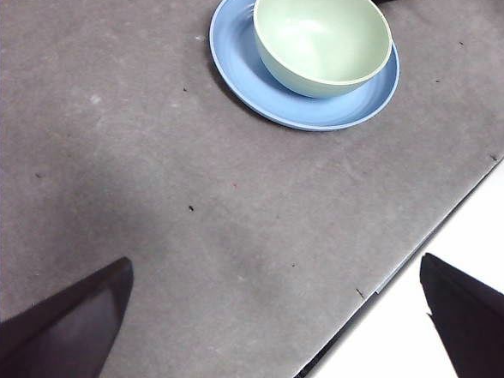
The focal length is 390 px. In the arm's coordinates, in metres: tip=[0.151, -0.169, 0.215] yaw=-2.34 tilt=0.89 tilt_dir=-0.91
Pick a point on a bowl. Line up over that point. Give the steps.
Bowl: pixel (321, 33)
Spot straight below the gripper: (237, 340)
Gap right in the picture ≈ 0.073 m
Gap up in the picture ≈ 0.307 m
Picture right, in the arm's axes = (cos(yaw), sin(yaw)) = (cos(-2.34), sin(-2.34)) = (-0.696, -0.718)
Picture up, in the arm's axes = (-sin(yaw), cos(yaw)) = (0.718, -0.696)
Move = gap right · picture right + gap up · picture up = 0.073 · (-0.696, -0.718) + 0.307 · (0.718, -0.696) = (0.170, -0.266) m
Goal = tip + move = (0.151, -0.169) + (0.170, -0.266) = (0.321, -0.435) m
Distance to move = √(0.170² + (-0.266)²) = 0.316 m
Lined up to begin with (within 0.02 m)? 0.316 ≥ 0.02, so no
